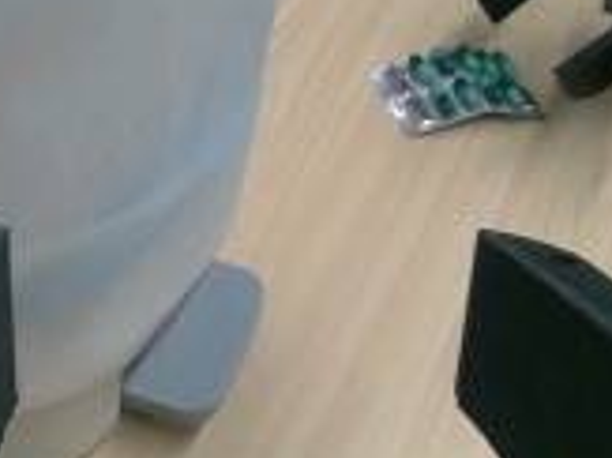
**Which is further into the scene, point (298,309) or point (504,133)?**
Point (504,133)

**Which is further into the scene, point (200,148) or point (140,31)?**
Point (200,148)

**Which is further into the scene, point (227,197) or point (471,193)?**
Point (471,193)

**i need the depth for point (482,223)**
Approx. 15.8in

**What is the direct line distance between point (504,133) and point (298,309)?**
Approx. 6.6in

